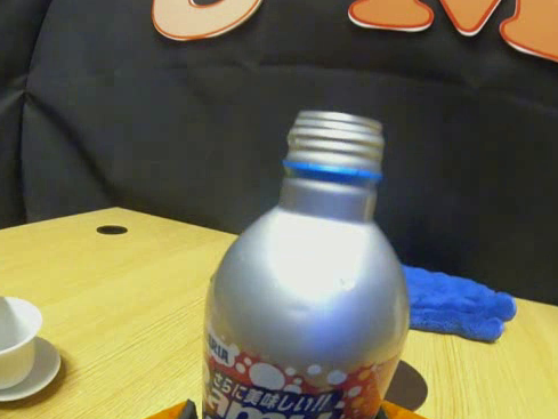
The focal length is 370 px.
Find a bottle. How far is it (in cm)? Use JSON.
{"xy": [306, 291], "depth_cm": 9.2}
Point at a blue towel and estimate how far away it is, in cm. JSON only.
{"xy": [458, 308], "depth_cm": 39.5}
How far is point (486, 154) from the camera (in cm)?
40.5
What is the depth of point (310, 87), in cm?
46.3
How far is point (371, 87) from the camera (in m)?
0.43
